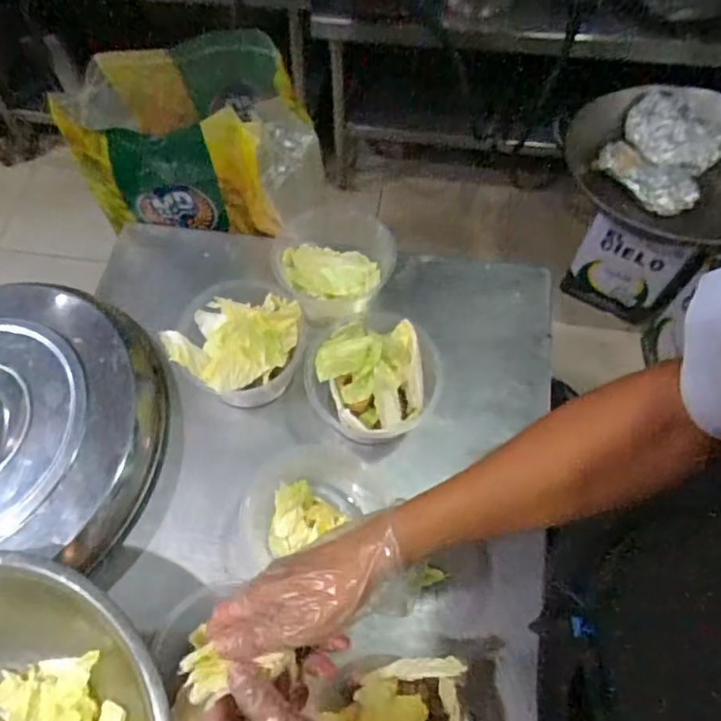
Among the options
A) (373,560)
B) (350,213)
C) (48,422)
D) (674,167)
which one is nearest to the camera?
(373,560)

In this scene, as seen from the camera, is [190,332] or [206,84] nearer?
[190,332]

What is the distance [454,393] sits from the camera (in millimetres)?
716

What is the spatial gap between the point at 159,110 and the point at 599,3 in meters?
1.12

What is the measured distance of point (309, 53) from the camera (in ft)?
4.74

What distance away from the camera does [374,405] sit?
654mm

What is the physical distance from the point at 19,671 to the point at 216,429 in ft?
1.02

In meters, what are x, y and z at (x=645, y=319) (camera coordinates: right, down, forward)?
(0.727, -0.104, 1.614)

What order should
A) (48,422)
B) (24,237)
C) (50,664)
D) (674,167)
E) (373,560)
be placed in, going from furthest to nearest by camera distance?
(24,237), (674,167), (48,422), (50,664), (373,560)

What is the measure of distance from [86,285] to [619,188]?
145.0cm

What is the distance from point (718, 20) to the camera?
1.30 meters

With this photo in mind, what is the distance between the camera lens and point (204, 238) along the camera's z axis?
0.82 meters

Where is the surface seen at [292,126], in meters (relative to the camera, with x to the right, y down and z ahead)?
(-0.083, -0.279, 0.714)

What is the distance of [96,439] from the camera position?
640mm

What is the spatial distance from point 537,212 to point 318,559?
5.311ft

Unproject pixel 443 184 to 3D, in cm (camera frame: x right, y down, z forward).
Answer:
(23.7, -51.8, 180.1)

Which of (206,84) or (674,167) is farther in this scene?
(674,167)

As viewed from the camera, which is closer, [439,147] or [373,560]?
[373,560]

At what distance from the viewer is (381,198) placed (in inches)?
69.26

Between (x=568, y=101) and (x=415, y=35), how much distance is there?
1.383 feet

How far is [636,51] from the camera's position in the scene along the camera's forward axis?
4.407ft

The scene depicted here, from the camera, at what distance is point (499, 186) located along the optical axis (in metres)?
1.78

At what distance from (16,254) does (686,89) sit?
177.0cm
